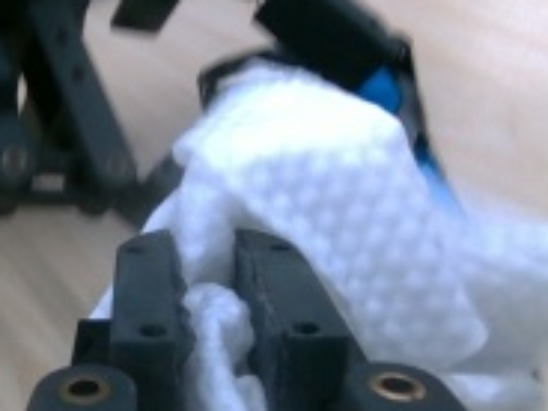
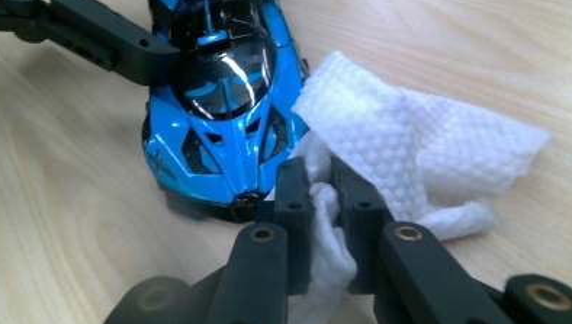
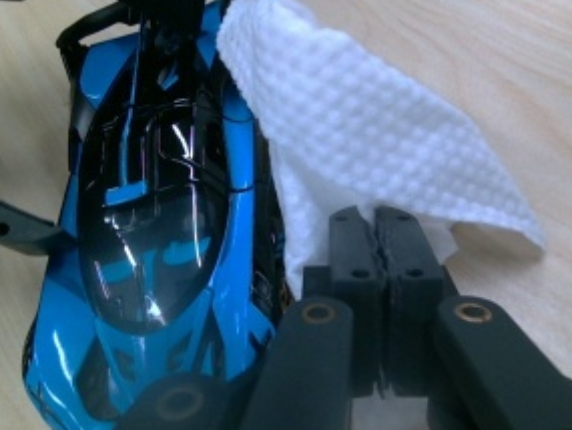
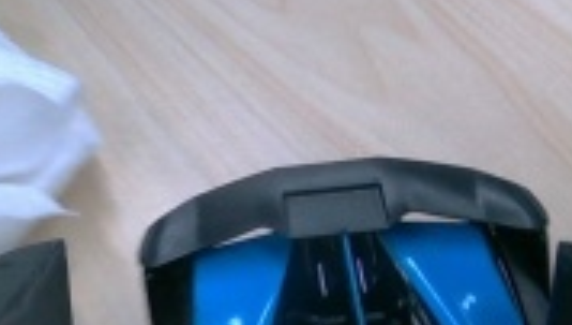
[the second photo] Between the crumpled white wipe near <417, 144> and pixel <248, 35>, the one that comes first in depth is the crumpled white wipe near <417, 144>.
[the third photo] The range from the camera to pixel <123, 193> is 4.5 inches.
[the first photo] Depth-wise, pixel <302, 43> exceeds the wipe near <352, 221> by 4.8 inches.
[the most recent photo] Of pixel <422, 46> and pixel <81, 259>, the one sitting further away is pixel <422, 46>.
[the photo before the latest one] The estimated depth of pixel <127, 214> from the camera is 4.4 inches.
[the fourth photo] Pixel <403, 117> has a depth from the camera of 6.9 inches.
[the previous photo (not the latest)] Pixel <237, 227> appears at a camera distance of 4.3 inches.
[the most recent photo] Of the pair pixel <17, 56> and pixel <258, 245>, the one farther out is pixel <17, 56>.
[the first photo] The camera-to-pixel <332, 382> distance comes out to 2.7 inches.
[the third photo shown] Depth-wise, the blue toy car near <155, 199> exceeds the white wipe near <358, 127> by 1.2 inches.
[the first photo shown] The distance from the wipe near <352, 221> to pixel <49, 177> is 3.1 inches.
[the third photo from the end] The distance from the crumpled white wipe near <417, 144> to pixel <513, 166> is 1.0 inches.
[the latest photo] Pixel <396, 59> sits 7.3 inches from the camera.
